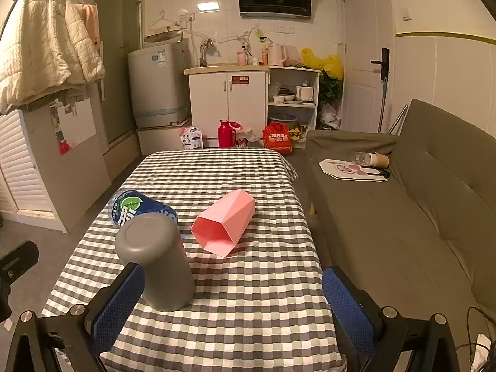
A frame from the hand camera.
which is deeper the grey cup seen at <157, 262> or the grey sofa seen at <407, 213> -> the grey sofa
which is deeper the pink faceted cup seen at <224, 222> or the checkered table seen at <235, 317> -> the pink faceted cup
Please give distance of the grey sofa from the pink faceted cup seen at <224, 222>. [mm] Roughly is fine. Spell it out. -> eight hundred fourteen millimetres
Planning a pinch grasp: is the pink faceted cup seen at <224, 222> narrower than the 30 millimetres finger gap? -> no
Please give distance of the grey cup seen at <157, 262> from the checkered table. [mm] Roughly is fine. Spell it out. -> one hundred nine millimetres
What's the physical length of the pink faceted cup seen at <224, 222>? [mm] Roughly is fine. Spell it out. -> one hundred eight millimetres
